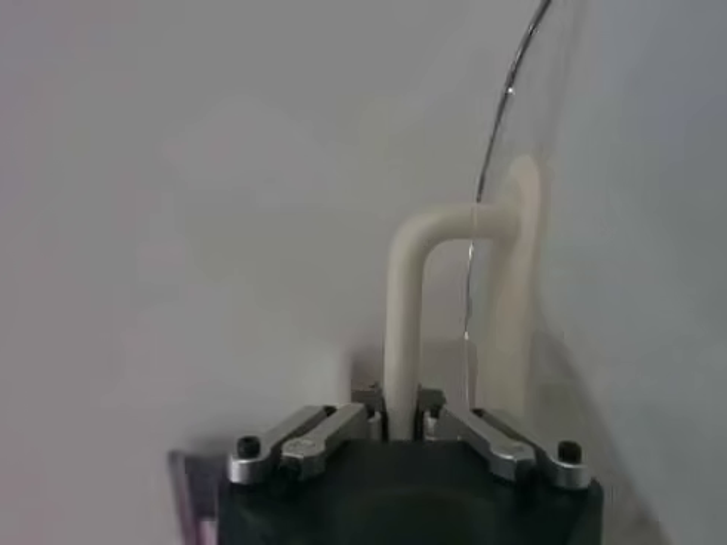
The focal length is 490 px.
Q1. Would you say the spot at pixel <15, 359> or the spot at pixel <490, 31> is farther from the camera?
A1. the spot at pixel <15, 359>

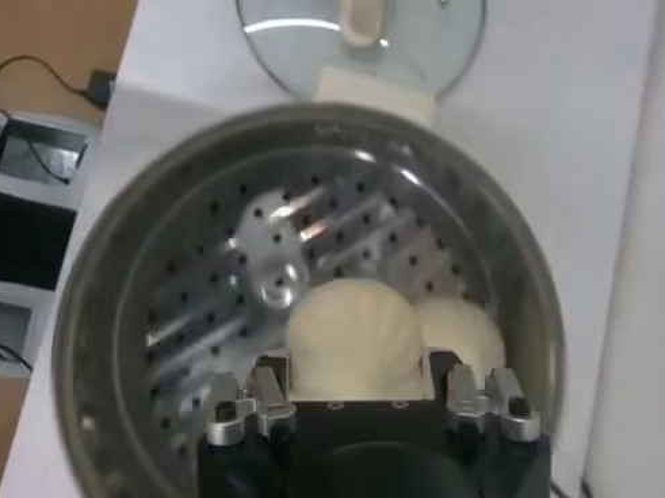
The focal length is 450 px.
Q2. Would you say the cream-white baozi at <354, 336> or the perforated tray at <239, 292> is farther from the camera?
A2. the perforated tray

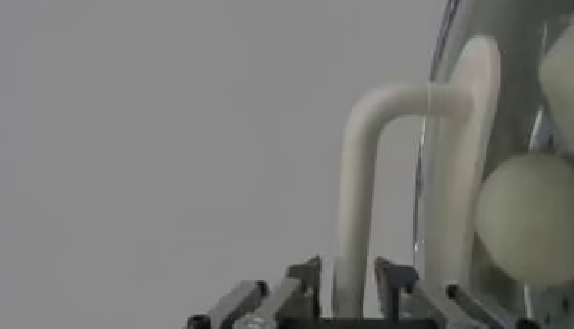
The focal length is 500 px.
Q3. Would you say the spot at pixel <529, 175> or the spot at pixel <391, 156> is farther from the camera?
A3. the spot at pixel <391, 156>

